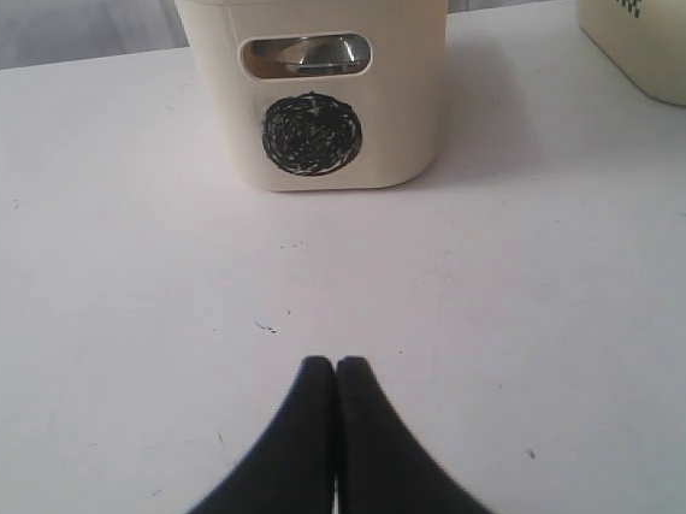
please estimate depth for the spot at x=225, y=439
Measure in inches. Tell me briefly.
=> 11.0 inches or so.
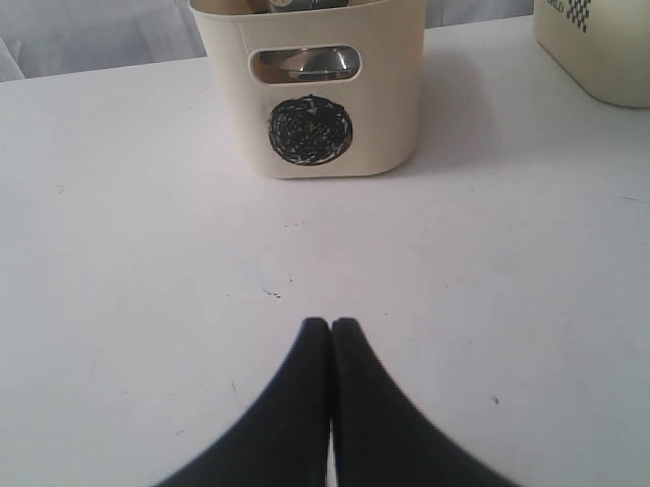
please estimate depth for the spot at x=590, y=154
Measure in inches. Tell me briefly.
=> 16.4 inches or so.
